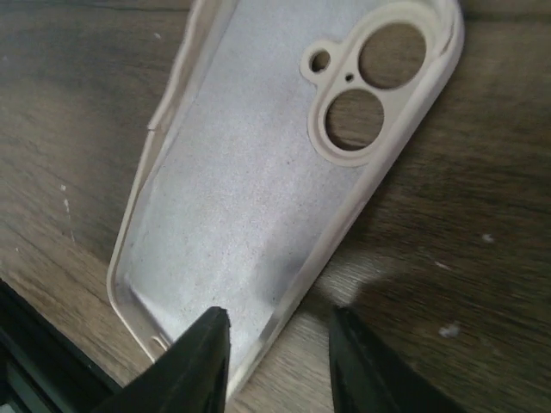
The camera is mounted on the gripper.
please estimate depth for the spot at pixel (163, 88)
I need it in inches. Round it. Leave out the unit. 5
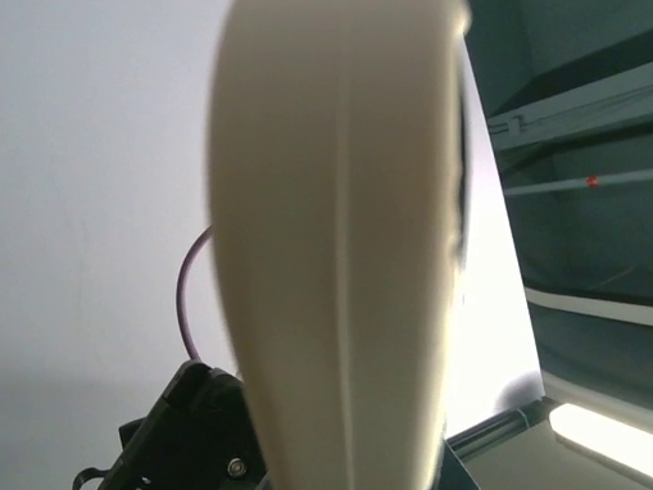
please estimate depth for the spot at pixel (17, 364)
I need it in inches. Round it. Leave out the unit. 26
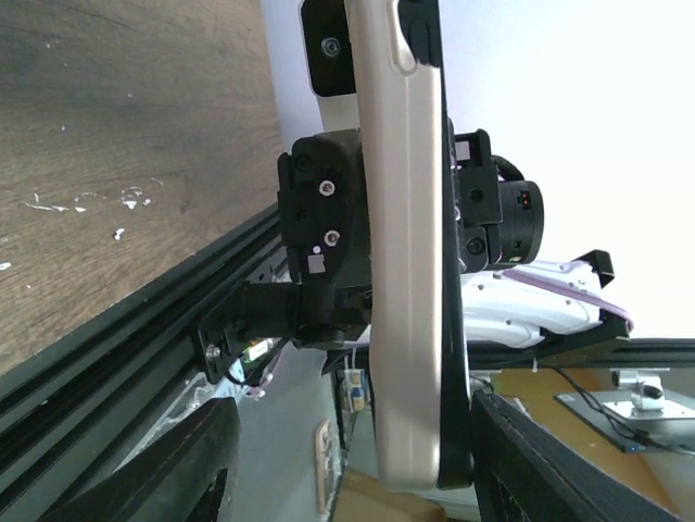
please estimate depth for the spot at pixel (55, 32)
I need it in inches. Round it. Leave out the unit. 11
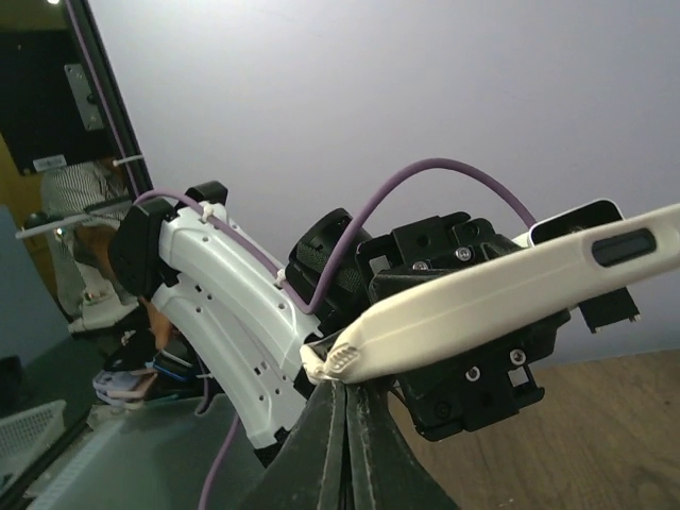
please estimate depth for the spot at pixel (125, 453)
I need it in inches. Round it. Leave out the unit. 27
